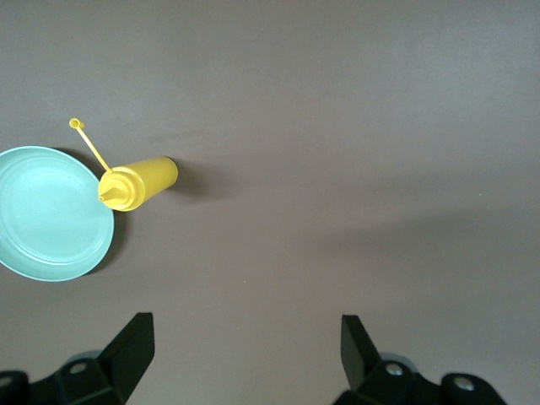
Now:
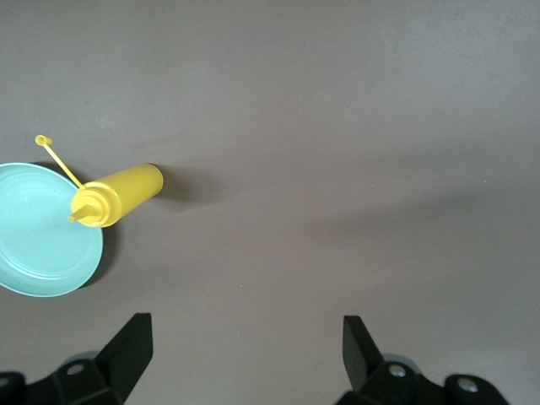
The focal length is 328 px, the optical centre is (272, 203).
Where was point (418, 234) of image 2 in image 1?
[416, 241]
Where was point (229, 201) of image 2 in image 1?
[239, 198]
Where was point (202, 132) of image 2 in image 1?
[219, 130]
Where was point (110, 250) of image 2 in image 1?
[119, 239]
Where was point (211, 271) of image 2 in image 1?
[216, 265]
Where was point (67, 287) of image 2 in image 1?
[71, 273]
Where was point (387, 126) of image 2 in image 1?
[394, 137]
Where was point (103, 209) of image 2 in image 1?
[129, 193]
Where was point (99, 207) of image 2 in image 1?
[126, 191]
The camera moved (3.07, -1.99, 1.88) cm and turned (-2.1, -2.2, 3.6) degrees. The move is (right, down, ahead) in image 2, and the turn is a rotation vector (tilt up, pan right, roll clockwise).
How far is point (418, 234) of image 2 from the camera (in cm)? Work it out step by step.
Match in image 1: (416, 241)
Lens distortion: small
With the camera's turn undone = (416, 241) rotated by (2.1, 2.2, -3.6) degrees = (433, 220)
Shift in x = 433 − 418 = 15 px
Pixels from centre = 433 − 272 = 161 px
Depth = (focal length × move right − pixels from centre × move ahead) / shift = (328 × 3.07 − 161 × 1.88) / 15 = (1006.96 − 302.68) / 15 = 704.28 / 15 = 47.0 cm
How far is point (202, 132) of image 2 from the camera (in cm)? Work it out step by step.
Match in image 1: (219, 130)
Lens distortion: small
With the camera's turn undone = (219, 130) rotated by (2.1, 2.2, -3.6) degrees = (227, 121)
Shift in x = 227 − 202 = 25 px
Pixels from centre = 227 − 272 = -45 px
Depth = (focal length × move right − pixels from centre × move ahead) / shift = (328 × 3.07 − (-45) × 1.88) / 25 = (1006.96 − (-84.6)) / 25 = 1091.56 / 25 = 43.7 cm
